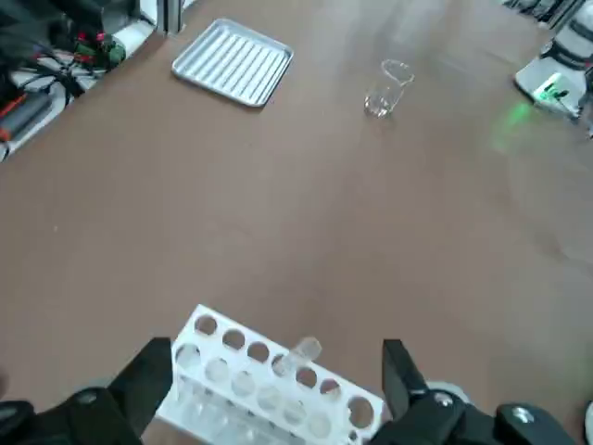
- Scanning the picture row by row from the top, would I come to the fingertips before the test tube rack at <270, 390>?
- Yes.
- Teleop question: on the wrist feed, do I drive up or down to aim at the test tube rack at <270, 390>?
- Down.
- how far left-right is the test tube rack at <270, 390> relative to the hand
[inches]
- 0.9 inches to the left.
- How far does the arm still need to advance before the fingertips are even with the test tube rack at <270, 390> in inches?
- 7.1 inches.
